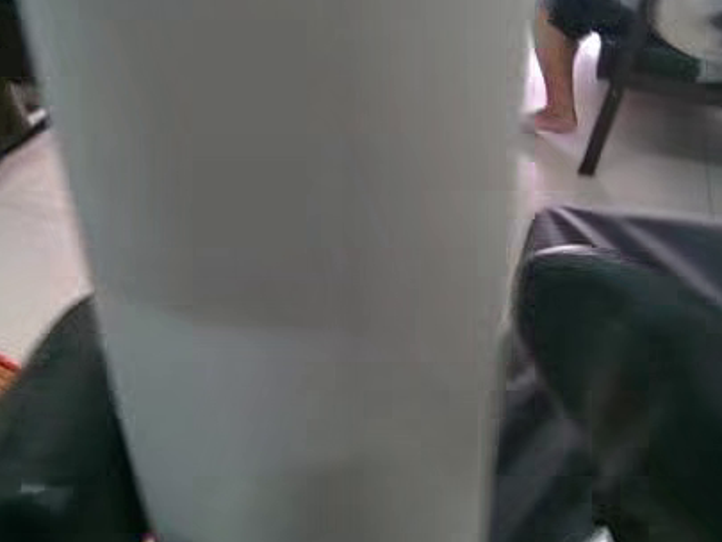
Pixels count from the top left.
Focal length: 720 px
For the log: distance between the spot at pixel (450, 476) and the spot at pixel (462, 286) in centimeters?
2 cm
From the viewpoint of this shot, is the spot at pixel (195, 416) under 15 cm away? Reply YES or NO.
YES
Is the spot at pixel (332, 430) more than 15 cm from where the picture was taken? Reply YES or NO.
NO
I want to know how far the spot at pixel (196, 498) is from the spot at pixel (457, 346). Give it in centimeters.
3 cm
Can you tell how far the spot at pixel (457, 346) is from the camera in centimeters?
7 cm
If I'm looking through this camera, how far away is the spot at pixel (450, 476) in centimeters?
7 cm
What is the distance between the camera and the spot at pixel (462, 286) in centimeters?
6 cm
